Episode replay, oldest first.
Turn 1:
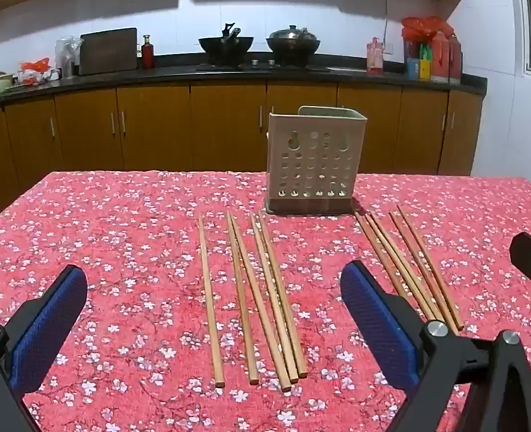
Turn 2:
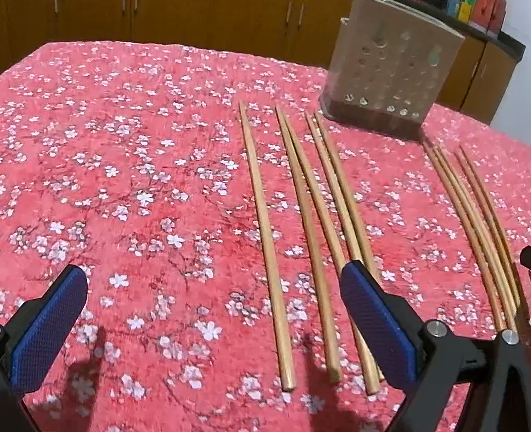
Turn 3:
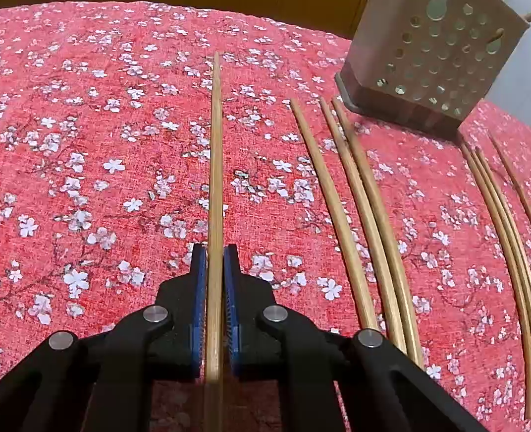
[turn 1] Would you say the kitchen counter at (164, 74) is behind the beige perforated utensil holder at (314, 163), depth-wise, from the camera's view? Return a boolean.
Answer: true
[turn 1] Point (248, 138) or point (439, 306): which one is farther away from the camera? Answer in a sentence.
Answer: Of point (248, 138) and point (439, 306), the more distant from the viewpoint is point (248, 138).
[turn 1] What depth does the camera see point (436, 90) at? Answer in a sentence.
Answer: The depth of point (436, 90) is 1.56 metres.
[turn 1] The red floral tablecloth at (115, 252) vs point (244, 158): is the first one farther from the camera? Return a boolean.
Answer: false
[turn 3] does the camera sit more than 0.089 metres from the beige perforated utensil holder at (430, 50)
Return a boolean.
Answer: true
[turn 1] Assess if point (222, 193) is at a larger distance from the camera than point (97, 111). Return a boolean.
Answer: false
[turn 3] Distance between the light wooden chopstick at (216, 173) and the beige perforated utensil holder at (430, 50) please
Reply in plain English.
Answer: Straight-line distance, the light wooden chopstick at (216, 173) to the beige perforated utensil holder at (430, 50): 0.18 metres.
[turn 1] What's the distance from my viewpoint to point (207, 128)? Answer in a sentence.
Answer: Point (207, 128) appears at a camera distance of 1.49 metres.
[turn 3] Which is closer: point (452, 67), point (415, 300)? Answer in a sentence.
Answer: Measured from the camera, the closer of point (452, 67) and point (415, 300) is point (415, 300).
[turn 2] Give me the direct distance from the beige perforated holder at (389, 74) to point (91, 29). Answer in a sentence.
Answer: The vector from the beige perforated holder at (389, 74) to point (91, 29) has a length of 1.46 metres.
